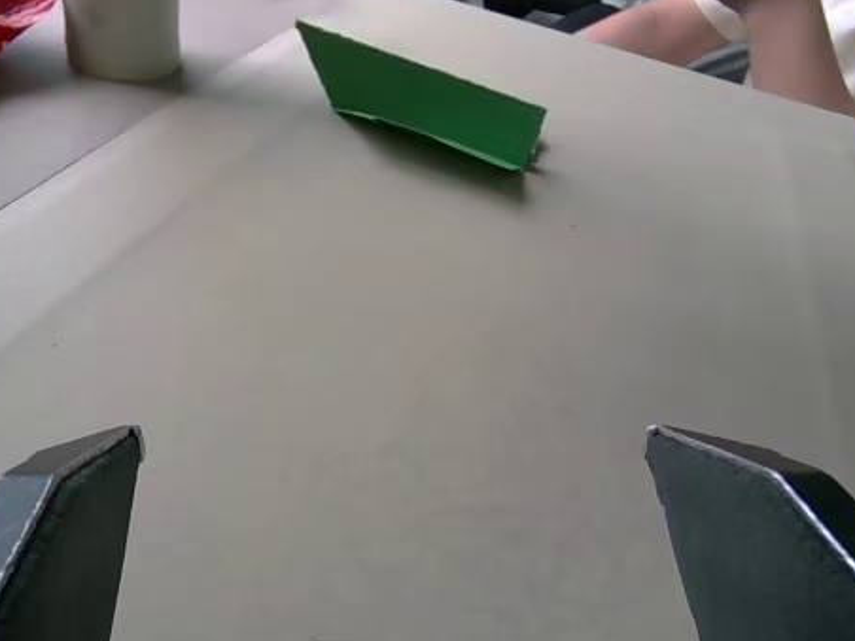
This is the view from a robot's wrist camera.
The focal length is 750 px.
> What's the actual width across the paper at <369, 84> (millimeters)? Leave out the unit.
32
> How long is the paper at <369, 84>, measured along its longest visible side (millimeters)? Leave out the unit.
128
